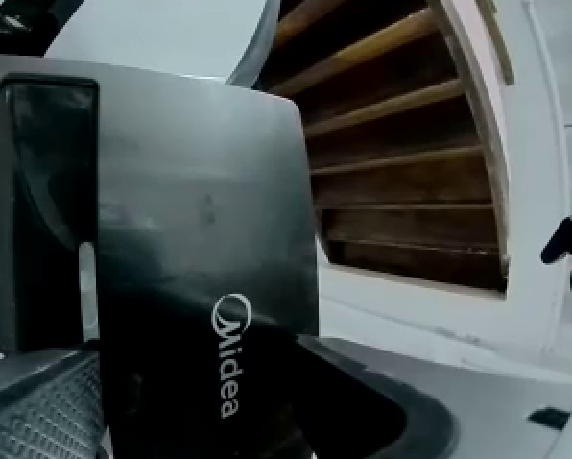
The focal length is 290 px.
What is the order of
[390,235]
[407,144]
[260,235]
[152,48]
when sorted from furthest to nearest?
1. [390,235]
2. [407,144]
3. [152,48]
4. [260,235]

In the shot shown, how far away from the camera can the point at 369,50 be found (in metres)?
1.157

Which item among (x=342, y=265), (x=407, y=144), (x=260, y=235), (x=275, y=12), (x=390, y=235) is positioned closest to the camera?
(x=260, y=235)

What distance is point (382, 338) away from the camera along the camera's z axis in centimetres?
207.9

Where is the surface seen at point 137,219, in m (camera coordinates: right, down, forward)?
(-0.051, -0.003, 0.091)

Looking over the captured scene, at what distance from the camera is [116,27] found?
26.0 centimetres

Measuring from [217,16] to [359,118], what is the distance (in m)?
1.228

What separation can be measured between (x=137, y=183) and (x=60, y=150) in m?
0.032

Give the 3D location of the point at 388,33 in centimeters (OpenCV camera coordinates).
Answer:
(44.6, -74.4, 102.2)

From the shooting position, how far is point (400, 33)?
102.2 centimetres

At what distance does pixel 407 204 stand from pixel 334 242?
0.800 m

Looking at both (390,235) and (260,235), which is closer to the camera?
(260,235)

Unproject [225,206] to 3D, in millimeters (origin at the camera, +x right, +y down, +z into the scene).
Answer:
(-23, -9, 108)

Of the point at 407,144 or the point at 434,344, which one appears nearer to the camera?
the point at 407,144

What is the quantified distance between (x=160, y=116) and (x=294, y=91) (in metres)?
1.669

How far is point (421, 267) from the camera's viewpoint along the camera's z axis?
5.953 feet

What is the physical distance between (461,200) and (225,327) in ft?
4.893

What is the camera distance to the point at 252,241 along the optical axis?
11.3cm

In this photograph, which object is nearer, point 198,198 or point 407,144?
point 198,198

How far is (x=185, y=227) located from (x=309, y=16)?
146.7 cm

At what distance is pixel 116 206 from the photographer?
0.087 metres

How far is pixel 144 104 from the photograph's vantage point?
0.307 feet

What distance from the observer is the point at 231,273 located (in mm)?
108
